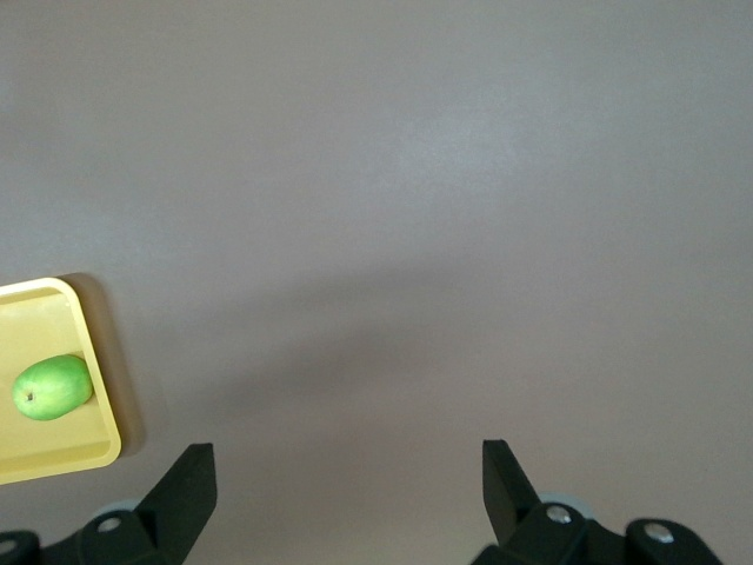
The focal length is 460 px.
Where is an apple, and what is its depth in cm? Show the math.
Position in the image: (53, 386)
Edges: (39, 361), (65, 414)
Size in the image = √((65 − 39)² + (414 − 361)²) = 59 px
Physical size ≈ 7.4 cm
Distance = focal length × physical size / size in the image = 460 × 7.4 / 59 = 57.7 cm
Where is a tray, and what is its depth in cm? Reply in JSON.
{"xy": [71, 453], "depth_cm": 62.7}
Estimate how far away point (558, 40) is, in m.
0.521
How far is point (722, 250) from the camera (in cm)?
55.1
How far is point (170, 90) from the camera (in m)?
0.553
